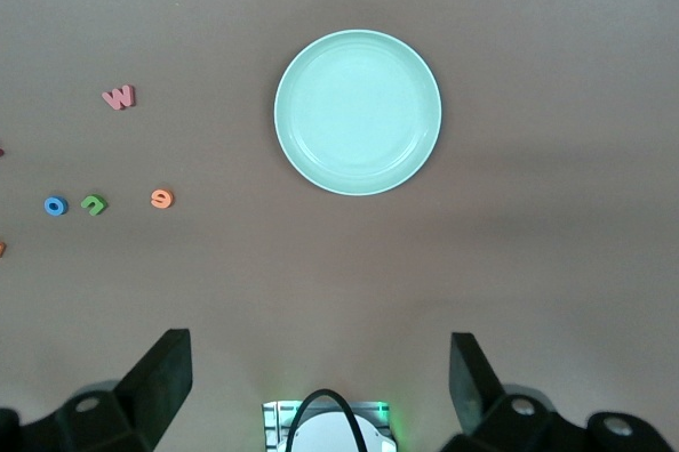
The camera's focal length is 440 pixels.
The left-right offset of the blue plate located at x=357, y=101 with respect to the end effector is 0.019 m right.
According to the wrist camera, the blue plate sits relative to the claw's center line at 0.114 m up.
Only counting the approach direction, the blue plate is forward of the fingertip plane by 0.392 m.
